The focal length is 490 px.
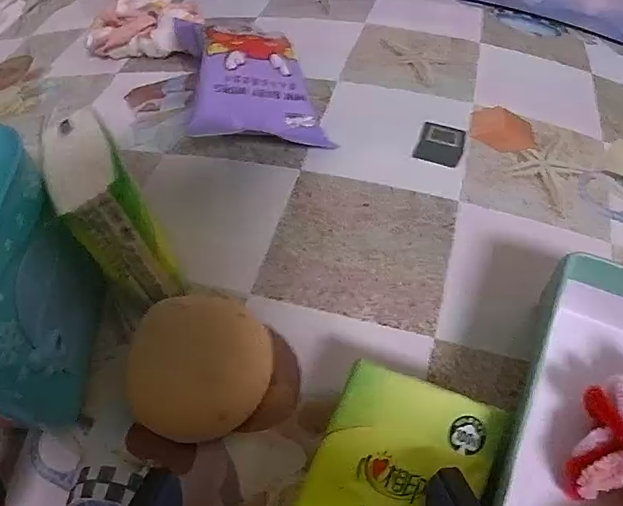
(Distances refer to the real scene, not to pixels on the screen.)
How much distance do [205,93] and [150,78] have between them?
93mm

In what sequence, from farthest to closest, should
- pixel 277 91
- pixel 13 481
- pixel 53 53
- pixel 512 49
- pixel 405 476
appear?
pixel 53 53
pixel 512 49
pixel 277 91
pixel 13 481
pixel 405 476

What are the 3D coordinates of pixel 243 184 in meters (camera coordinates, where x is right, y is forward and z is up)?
(-0.028, 0.205, 0.030)

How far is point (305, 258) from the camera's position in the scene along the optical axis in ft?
0.598

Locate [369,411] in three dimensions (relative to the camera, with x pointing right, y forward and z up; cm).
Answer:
(1.6, 12.7, -4.2)

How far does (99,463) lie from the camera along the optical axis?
145 mm

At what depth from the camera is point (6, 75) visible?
297 mm

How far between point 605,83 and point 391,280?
0.614 ft

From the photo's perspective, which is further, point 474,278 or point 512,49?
point 512,49

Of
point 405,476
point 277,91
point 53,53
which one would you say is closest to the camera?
point 405,476

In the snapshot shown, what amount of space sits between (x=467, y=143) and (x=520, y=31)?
12.0 cm

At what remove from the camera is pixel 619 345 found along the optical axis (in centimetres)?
14.8

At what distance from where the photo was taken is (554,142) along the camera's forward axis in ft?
0.680

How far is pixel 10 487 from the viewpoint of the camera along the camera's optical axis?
0.141 m

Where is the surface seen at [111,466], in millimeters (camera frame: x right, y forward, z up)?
(-68, 145, -70)

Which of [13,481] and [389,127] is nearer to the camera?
[13,481]

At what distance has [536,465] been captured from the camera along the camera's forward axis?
0.130m

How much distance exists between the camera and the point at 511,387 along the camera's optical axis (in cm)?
14.8

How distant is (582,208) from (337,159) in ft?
0.349

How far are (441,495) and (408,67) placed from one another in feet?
0.692

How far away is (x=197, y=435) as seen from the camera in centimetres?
14.3

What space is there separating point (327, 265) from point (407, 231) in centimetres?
3.4

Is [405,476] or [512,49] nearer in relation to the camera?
[405,476]
